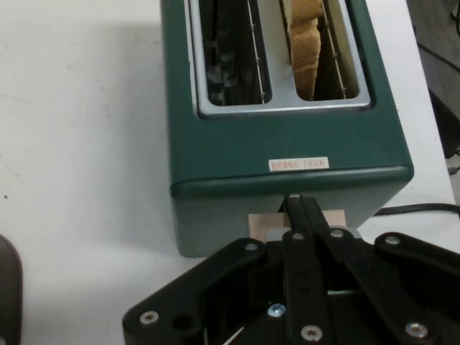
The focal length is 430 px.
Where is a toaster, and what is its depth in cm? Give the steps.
Location: (251, 144)
Opposite edges: (168, 129), (398, 118)
Apparent size = sqrt((398 - 168)^2 + (129 - 118)^2) = 230 px
Actual size ≈ 12.2 cm
Depth = focal length * actual size / apparent size = 430 * 12.2 / 230 = 22.8 cm
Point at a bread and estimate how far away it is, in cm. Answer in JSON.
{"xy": [302, 14], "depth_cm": 22.0}
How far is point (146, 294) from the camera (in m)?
0.338
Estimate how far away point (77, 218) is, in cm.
35.9
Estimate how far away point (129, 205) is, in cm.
36.6
